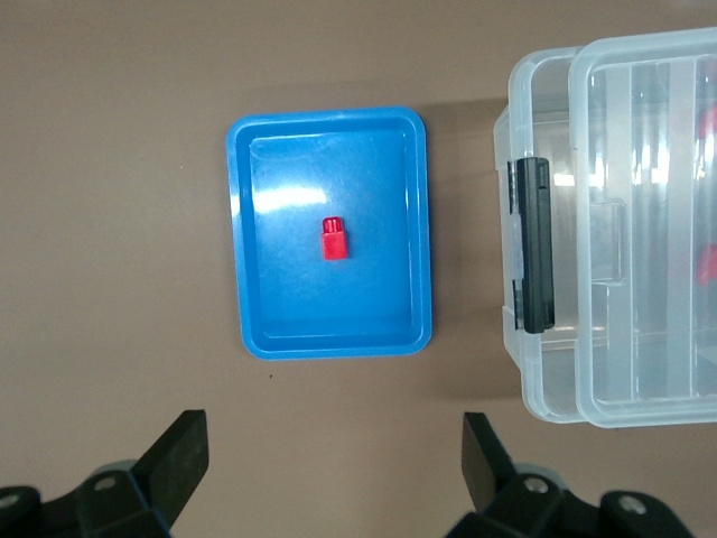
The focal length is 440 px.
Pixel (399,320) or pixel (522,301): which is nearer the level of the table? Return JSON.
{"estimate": "pixel (399,320)"}
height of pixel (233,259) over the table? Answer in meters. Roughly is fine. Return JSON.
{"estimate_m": 0.00}
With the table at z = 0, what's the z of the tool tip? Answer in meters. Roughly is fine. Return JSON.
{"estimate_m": 0.46}
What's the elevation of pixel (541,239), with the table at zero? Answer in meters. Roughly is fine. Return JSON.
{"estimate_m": 0.17}
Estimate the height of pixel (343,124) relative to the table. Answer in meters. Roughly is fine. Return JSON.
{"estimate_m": 0.02}
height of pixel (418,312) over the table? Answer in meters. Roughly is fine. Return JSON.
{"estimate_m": 0.02}
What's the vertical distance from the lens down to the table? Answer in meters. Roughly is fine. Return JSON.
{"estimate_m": 0.62}
